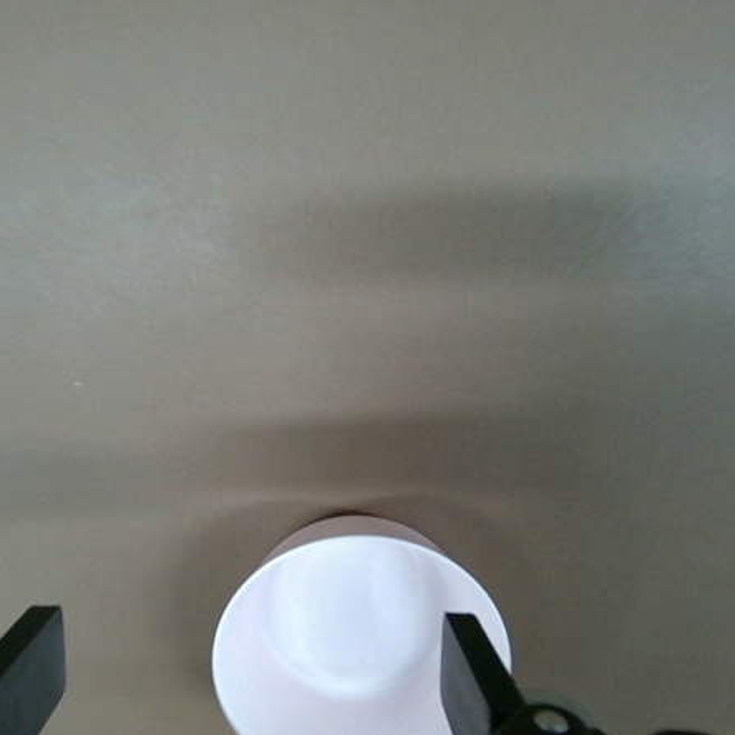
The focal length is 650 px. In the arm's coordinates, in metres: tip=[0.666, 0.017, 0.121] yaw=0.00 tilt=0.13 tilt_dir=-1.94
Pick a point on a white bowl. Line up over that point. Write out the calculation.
White bowl: pixel (327, 637)
Spot straight below the gripper: (283, 487)
Error right in the picture ~ 0.018 m
Error up in the picture ~ -0.075 m
Picture right, in the arm's axes = (cos(yaw), sin(yaw)) = (cos(0.00), sin(0.00)) = (1.000, 0.000)
Picture up, in the arm's axes = (-sin(yaw), cos(yaw)) = (0.000, 1.000)
Move = error right * picture right + error up * picture up = 0.018 * (1.000, 0.000) + (-0.075) * (0.000, 1.000) = (0.018, -0.075) m
Target = tip + move = (0.666, 0.017) + (0.018, -0.075) = (0.684, -0.058) m
Distance to move = sqrt(0.018**2 + (-0.075)**2) = 0.077 m
Already lined up (within 0.02 m)? 0.077 >= 0.02, so no
